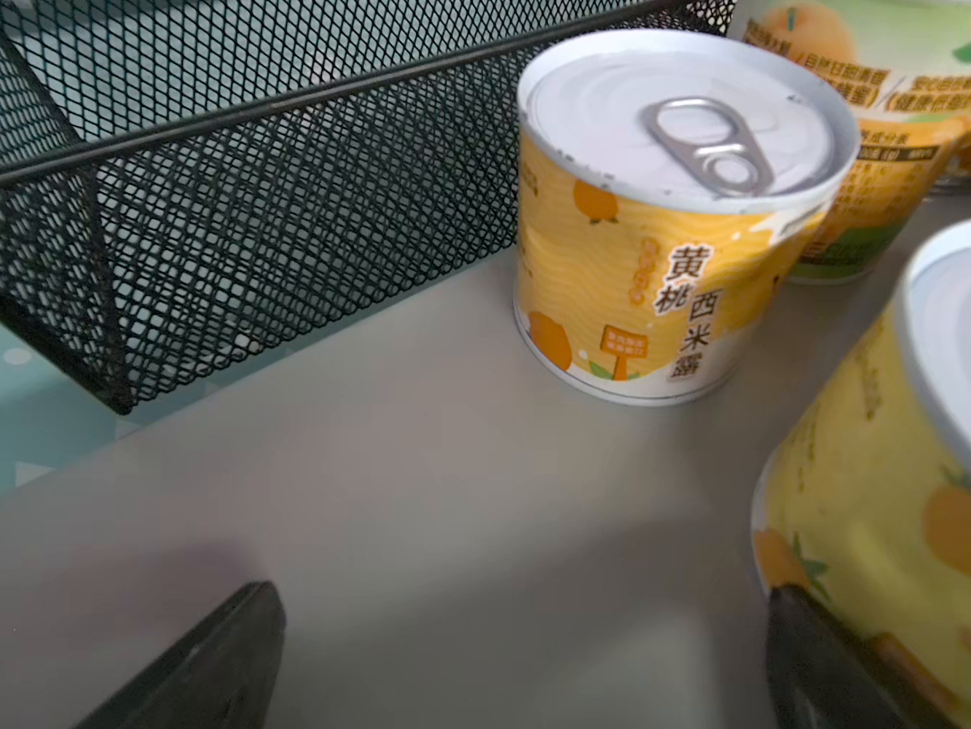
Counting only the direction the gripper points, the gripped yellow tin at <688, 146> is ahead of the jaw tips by 4.5 cm.
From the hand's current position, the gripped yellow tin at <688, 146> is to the right.
